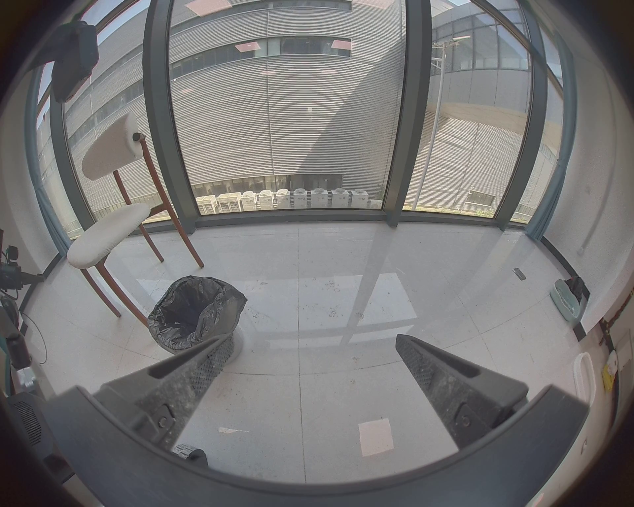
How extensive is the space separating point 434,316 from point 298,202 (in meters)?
1.06

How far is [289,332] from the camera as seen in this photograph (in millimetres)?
600

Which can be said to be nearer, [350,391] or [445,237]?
[350,391]

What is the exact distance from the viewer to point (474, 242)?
3.418ft

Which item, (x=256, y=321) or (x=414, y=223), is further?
(x=414, y=223)

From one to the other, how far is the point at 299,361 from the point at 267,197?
3.335 ft

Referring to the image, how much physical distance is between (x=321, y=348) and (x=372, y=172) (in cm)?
108.9

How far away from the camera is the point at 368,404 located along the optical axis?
0.41 m

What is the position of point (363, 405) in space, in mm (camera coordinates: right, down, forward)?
(144, 467, 406)

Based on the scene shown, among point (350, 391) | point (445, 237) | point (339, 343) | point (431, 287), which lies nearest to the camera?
point (350, 391)

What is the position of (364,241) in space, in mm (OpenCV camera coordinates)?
(293, -78, 1025)

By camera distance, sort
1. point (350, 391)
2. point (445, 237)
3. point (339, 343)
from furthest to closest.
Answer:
point (445, 237)
point (339, 343)
point (350, 391)

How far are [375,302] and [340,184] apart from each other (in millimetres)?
806

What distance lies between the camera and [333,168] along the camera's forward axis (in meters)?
1.04

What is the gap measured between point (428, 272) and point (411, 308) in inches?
11.36

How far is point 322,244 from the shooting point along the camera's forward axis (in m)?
1.00

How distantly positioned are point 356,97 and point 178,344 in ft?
4.32

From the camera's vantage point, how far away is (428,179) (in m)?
1.09

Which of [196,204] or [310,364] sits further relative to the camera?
[196,204]

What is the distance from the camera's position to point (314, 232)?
1.10m

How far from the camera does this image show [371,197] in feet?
3.90

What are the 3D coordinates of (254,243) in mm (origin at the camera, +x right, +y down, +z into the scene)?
(-380, -66, 1004)

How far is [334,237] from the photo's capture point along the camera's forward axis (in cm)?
105.1
